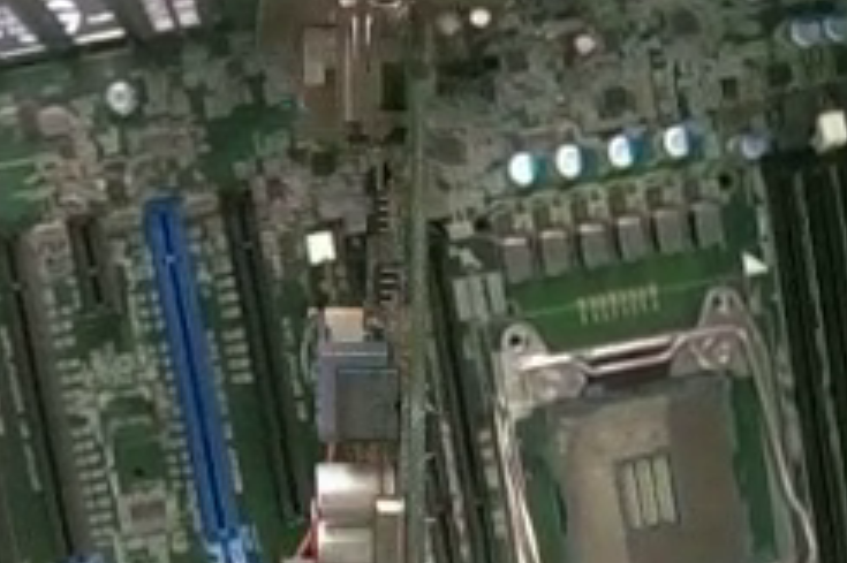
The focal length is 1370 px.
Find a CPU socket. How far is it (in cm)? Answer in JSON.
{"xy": [655, 512], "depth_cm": 37.1}
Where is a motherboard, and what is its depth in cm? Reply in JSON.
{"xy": [50, 350], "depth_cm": 36.6}
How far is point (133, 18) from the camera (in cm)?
32.5
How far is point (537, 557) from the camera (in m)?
0.371
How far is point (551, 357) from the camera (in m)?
0.367
